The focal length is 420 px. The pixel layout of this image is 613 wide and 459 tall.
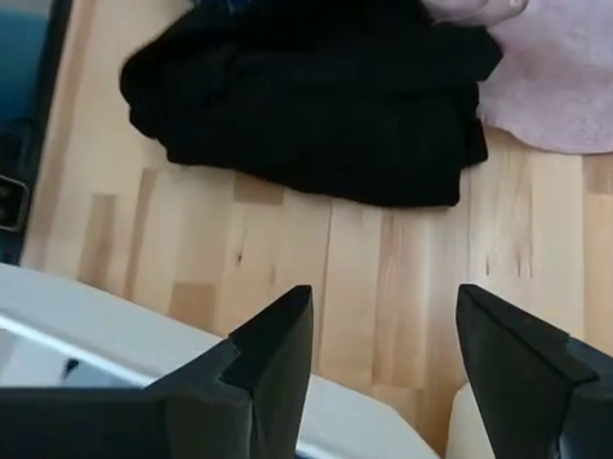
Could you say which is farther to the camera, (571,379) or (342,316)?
(342,316)

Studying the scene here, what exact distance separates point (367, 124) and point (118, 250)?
0.809 ft

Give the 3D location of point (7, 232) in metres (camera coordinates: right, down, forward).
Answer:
(-0.255, 0.003, 0.379)

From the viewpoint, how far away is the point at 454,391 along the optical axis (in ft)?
1.093

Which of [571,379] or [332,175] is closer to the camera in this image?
[571,379]

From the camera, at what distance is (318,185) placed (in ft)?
1.163

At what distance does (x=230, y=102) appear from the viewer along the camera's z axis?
0.314 metres

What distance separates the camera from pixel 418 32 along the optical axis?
0.320m

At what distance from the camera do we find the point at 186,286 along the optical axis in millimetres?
375

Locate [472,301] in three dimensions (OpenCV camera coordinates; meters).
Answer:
(0.037, 0.016, 0.090)

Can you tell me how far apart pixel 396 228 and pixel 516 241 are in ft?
0.343

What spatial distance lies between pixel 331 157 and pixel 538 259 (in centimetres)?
19.9

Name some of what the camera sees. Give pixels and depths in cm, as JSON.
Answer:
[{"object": "black garment", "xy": [312, 102], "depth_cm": 30.9}]

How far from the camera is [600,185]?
34.8 centimetres

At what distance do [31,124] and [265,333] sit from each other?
44.4 cm

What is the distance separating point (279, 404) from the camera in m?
0.071

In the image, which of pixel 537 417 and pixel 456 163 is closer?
pixel 537 417

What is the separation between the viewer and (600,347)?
32.5 cm
